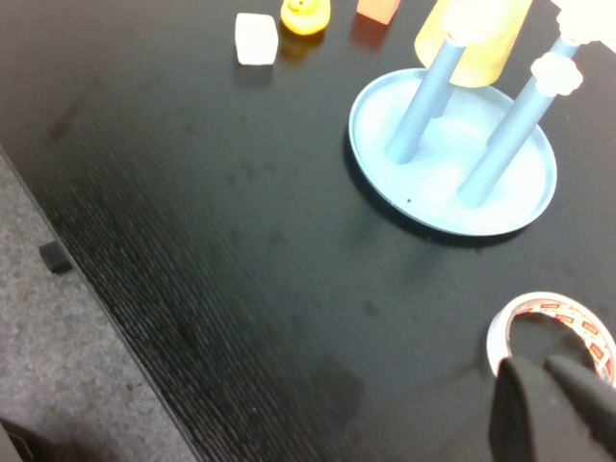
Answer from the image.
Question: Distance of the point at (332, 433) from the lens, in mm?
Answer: 369 mm.

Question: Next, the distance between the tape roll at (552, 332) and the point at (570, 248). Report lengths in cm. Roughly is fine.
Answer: Just about 8 cm.

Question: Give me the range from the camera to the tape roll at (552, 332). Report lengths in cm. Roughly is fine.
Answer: Maybe 44 cm.

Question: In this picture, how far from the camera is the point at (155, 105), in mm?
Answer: Around 480 mm.

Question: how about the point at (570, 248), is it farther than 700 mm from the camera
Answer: No

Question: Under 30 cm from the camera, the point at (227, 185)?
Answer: No

